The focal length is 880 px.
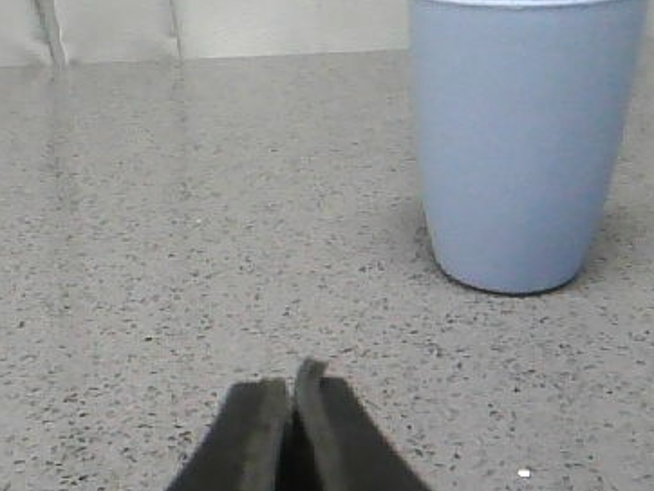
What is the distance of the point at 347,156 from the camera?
46.0 cm

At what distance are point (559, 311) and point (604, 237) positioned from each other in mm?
67

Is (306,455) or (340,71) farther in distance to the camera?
(340,71)

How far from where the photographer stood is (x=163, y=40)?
0.663 meters

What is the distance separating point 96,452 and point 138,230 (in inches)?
6.00

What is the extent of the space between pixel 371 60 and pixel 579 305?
36.5 centimetres

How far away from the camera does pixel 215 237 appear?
1.218 feet

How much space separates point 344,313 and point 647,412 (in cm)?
10.3

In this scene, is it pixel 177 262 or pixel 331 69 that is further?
pixel 331 69

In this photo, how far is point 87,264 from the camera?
1.151 ft

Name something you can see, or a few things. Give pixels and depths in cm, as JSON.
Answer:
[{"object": "blue cup", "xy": [530, 127], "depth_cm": 28.1}]

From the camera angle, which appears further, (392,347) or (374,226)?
(374,226)

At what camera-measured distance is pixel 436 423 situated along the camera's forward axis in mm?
252

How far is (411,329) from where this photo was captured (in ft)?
0.983

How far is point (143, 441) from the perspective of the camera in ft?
0.812

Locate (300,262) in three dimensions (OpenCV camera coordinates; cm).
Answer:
(-1.0, 0.7, 34.8)

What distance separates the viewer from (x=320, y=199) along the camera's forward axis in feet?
1.337

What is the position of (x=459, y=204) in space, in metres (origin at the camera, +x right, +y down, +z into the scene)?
(0.046, -0.014, 0.307)
